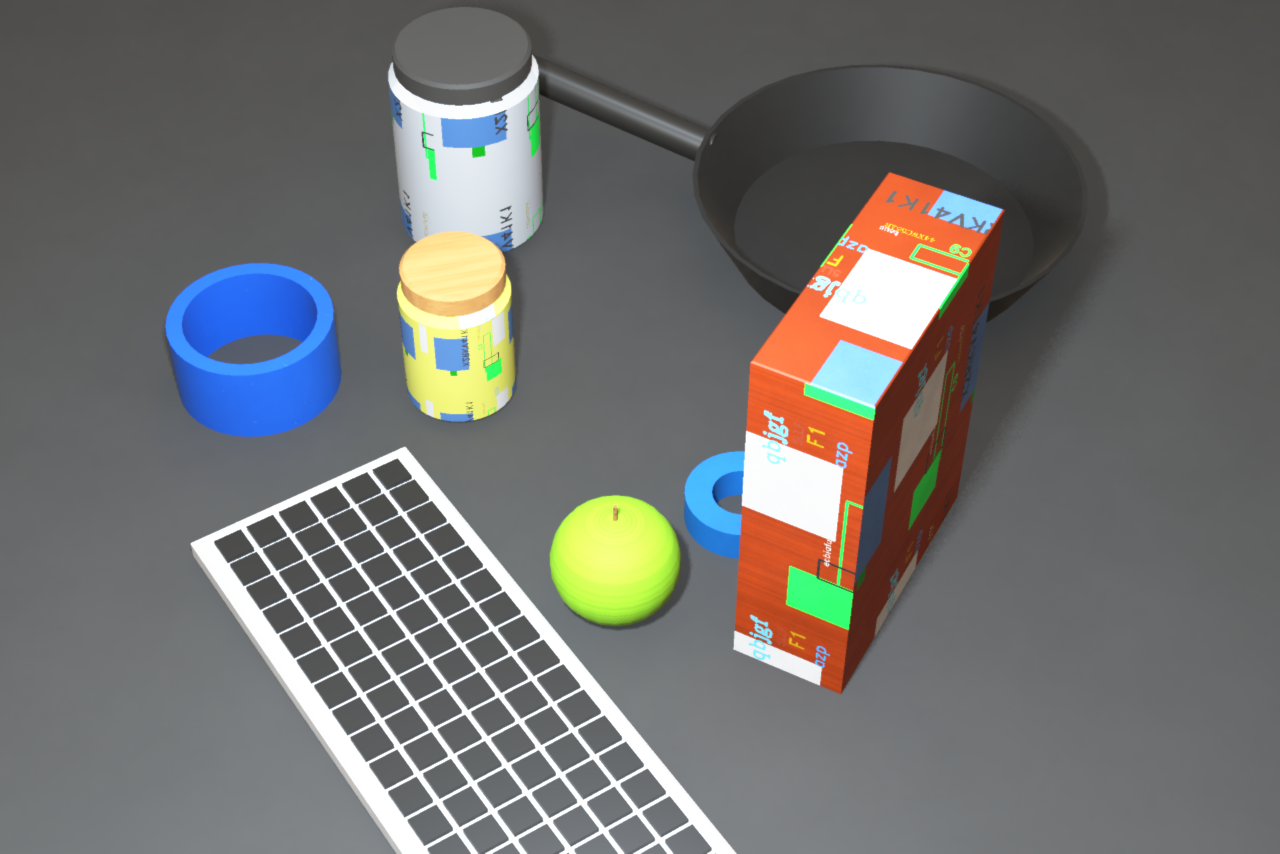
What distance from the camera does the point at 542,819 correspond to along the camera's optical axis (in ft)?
3.262

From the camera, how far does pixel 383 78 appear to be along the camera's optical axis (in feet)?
4.698

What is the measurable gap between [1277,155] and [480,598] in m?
0.634

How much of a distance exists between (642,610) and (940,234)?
242mm

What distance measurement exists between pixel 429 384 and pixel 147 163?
312 mm

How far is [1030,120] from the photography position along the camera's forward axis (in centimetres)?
133.4

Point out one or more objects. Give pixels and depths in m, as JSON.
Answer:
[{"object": "pan", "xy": [839, 152], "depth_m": 1.371}, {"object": "jar", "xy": [456, 326], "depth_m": 1.143}]

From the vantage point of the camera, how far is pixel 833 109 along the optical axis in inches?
54.00

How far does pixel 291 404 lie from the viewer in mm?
1185

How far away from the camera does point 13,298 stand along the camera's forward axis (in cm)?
127.4

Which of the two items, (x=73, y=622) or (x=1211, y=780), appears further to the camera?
(x=73, y=622)

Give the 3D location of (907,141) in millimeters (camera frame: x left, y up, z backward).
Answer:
(-175, 186, -1378)

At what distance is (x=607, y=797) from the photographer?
3.290 ft

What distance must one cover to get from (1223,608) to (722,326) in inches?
13.24

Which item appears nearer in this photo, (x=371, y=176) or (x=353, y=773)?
(x=353, y=773)

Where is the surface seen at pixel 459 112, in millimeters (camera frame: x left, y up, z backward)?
(104, 181, -1217)

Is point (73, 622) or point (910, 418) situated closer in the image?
point (910, 418)

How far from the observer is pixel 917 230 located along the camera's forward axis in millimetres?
1005
